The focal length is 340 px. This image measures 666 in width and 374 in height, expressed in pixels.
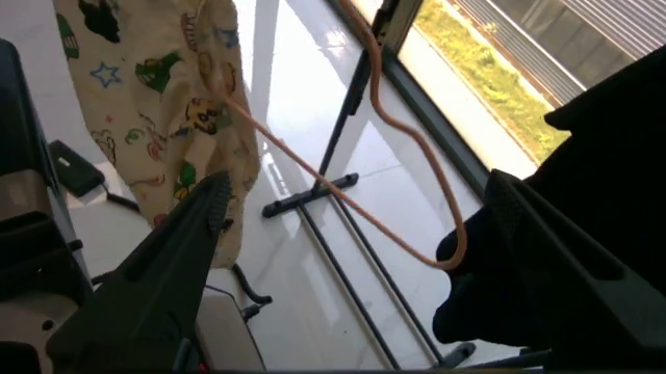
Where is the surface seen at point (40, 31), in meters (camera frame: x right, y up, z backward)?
(-1.014, 0.545, -1.182)

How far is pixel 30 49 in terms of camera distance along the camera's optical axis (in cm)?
113.4

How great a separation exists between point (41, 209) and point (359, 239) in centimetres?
81.8

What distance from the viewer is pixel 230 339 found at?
712 mm

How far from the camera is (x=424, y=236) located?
1045 mm

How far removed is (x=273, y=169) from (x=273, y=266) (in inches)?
12.47

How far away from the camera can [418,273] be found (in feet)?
3.21

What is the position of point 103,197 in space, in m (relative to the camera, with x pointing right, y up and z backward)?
(-0.641, -0.033, -0.957)

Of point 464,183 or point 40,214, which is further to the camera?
point 464,183

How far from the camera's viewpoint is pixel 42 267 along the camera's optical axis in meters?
0.29

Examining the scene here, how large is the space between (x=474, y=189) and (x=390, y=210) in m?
0.31

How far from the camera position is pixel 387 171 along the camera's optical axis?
115.0 centimetres

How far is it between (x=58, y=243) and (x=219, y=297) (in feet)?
1.57

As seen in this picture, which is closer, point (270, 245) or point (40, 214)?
point (40, 214)

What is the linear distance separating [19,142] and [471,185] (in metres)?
1.14

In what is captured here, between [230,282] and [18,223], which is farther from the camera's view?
[230,282]

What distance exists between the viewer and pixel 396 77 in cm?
134.5

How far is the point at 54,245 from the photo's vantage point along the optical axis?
0.992ft

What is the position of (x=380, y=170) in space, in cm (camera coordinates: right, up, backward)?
(17.2, 5.3, -114.6)

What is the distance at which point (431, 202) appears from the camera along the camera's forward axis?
111.1 centimetres

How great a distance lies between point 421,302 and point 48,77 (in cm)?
136.5
